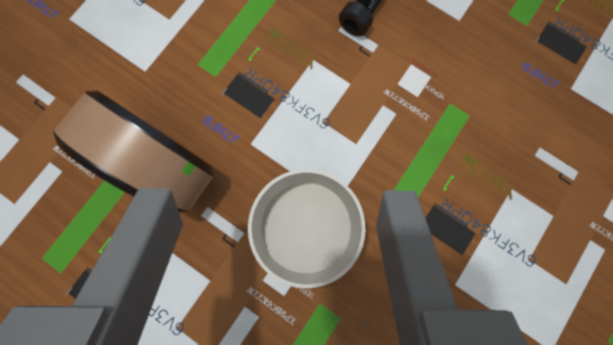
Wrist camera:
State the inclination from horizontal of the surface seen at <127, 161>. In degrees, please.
22°
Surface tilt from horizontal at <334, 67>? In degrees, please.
0°
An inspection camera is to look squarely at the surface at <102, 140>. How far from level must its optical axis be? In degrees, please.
89°
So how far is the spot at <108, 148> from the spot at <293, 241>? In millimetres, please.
129 millimeters
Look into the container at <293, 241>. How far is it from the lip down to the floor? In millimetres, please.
38 millimeters
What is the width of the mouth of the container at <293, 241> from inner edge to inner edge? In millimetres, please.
66 millimeters
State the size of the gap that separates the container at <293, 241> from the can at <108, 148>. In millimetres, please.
31 millimeters
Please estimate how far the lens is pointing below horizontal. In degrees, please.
81°
